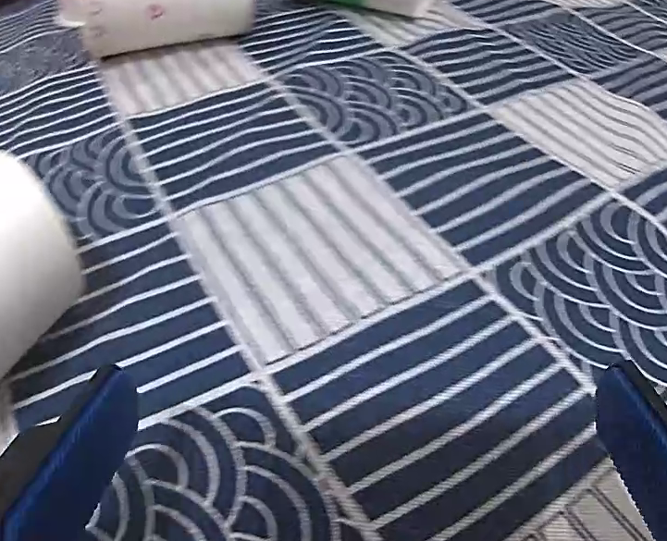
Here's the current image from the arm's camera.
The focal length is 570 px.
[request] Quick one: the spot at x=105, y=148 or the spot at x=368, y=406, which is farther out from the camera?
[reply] the spot at x=105, y=148
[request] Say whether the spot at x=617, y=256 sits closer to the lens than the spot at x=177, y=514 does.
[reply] no
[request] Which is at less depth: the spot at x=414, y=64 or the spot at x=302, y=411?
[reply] the spot at x=302, y=411
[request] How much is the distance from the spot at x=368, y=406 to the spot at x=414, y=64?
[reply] around 19.5 cm
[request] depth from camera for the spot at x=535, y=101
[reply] around 25.5 cm
